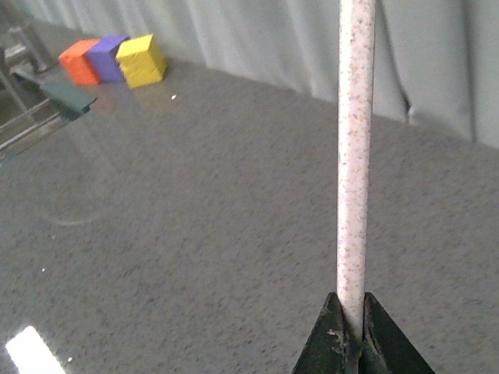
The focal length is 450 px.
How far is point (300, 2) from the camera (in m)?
0.54
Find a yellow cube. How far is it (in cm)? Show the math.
Location: (141, 60)
Edges: (132, 39), (151, 83)
Size in the image = sqrt((151 - 132)^2 + (83 - 39)^2) = 48 px
Physical size: about 8.1 cm
Distance = focal length * physical size / size in the image = 450 * 8.1 / 48 = 75.9 cm
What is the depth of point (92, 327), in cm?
42.0
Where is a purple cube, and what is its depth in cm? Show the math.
Location: (102, 55)
Edges: (107, 37), (107, 80)
Size in the image = 80 - 37 = 43 px
Physical size: about 7.7 cm
Distance = focal length * physical size / size in the image = 450 * 7.7 / 43 = 80.6 cm
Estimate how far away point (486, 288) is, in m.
0.36
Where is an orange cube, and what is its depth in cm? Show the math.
Location: (74, 60)
Edges: (79, 42), (80, 84)
Size in the image = sqrt((80 - 79)^2 + (84 - 42)^2) = 42 px
Physical size: about 7.8 cm
Distance = focal length * physical size / size in the image = 450 * 7.8 / 42 = 83.6 cm
